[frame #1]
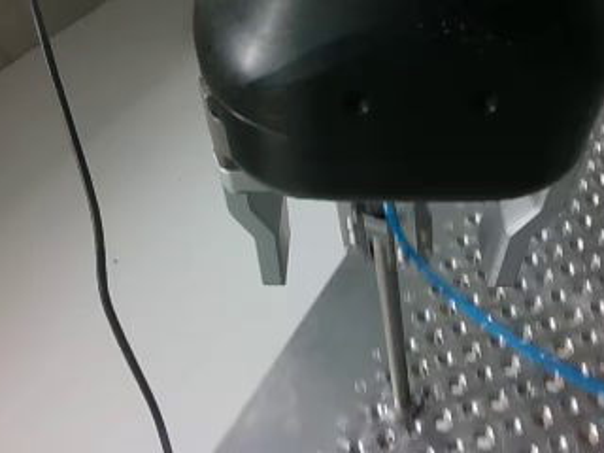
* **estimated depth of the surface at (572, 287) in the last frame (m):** 0.3
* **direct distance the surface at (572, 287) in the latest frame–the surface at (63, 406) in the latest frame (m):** 1.1
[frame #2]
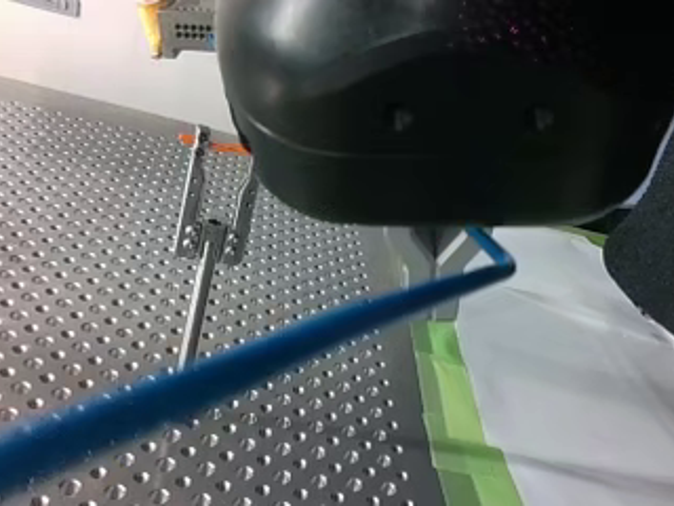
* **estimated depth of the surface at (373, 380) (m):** 0.4
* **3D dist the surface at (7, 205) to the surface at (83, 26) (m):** 0.7
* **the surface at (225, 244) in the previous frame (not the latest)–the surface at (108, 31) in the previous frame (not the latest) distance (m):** 1.4
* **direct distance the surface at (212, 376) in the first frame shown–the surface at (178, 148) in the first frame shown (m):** 0.8
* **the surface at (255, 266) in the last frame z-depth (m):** 0.5
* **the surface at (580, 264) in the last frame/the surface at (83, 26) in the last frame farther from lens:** surface at (83, 26) in the last frame
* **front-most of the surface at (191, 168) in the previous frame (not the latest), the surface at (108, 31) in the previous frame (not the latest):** surface at (191, 168) in the previous frame (not the latest)
